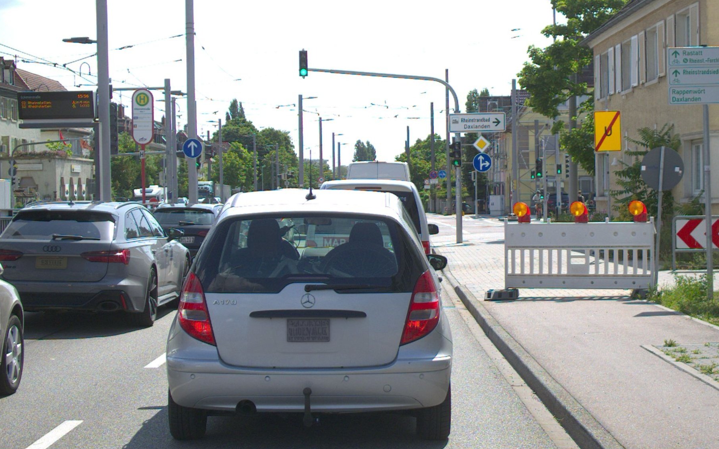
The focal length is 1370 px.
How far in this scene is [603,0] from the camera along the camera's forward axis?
145ft

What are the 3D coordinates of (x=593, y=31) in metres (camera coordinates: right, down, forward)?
(7.68, -6.28, 44.66)

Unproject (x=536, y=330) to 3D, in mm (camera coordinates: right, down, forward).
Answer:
(1890, 1130, 14567)

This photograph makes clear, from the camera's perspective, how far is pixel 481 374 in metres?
11.9

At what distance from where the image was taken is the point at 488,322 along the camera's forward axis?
56.0 ft

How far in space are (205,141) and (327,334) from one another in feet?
111

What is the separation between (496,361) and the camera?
42.4 feet

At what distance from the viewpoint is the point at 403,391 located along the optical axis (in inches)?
309

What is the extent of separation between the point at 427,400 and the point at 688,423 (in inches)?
73.8

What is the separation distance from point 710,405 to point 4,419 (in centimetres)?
483

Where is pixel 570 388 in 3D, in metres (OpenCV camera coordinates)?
(1.59, 1.23, 10.30)

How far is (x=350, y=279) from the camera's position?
29.9 ft

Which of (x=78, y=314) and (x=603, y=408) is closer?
(x=603, y=408)

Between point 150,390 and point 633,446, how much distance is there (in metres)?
4.39

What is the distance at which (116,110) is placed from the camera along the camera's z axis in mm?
30419

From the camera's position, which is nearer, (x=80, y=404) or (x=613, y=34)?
(x=80, y=404)

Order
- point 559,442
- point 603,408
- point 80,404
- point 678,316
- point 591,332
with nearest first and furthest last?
point 559,442, point 603,408, point 80,404, point 591,332, point 678,316

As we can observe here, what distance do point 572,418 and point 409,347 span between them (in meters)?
1.85

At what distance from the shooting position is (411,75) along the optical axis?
43.3 m

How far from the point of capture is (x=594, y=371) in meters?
11.1

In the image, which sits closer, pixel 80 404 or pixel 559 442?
pixel 559 442

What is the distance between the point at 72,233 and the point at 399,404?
322 inches

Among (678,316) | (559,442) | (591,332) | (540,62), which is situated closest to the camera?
(559,442)
